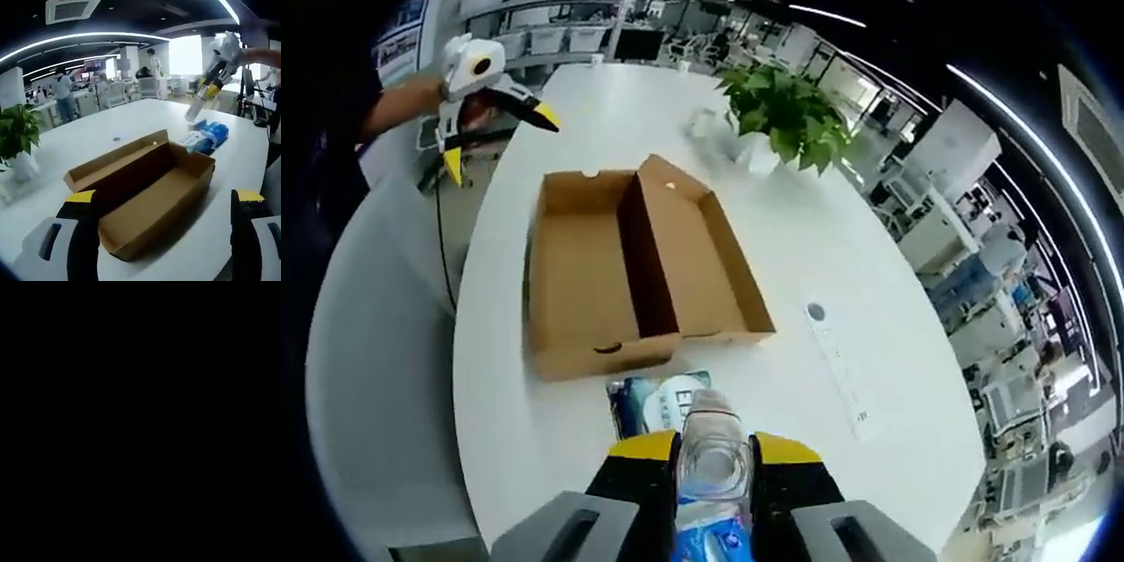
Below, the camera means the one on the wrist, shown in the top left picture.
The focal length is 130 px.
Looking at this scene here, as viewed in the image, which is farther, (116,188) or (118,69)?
(118,69)

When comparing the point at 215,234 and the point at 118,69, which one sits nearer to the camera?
the point at 215,234

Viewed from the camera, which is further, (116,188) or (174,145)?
(174,145)

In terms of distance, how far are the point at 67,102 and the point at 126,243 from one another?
278.9 cm

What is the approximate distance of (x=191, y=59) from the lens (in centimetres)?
437.6

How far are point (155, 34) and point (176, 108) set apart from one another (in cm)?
539.0

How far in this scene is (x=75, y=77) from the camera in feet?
16.083

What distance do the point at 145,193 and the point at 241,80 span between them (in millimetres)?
1125

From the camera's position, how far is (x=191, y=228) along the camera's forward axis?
22.3 centimetres

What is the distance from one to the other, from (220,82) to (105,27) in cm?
476.6

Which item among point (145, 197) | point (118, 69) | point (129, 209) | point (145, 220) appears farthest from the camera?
point (118, 69)

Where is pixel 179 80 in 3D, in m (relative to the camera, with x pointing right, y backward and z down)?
(1.409, -4.421, -2.240)

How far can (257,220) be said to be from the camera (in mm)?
173

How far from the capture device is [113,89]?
2746 millimetres

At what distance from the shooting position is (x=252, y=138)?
0.468 m

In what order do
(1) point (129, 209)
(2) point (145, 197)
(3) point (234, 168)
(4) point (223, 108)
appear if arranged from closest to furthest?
(1) point (129, 209) < (2) point (145, 197) < (3) point (234, 168) < (4) point (223, 108)

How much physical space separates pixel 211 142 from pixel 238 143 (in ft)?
0.545

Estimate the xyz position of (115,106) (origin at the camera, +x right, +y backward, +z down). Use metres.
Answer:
(-0.567, -2.840, -0.749)

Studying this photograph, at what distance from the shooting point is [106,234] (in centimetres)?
23.4

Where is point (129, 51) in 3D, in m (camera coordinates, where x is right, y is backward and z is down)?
(-0.709, -5.351, -4.220)

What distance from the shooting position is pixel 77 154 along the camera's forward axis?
1.778 ft

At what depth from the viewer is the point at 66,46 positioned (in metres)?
3.441

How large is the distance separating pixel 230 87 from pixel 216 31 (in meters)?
3.338
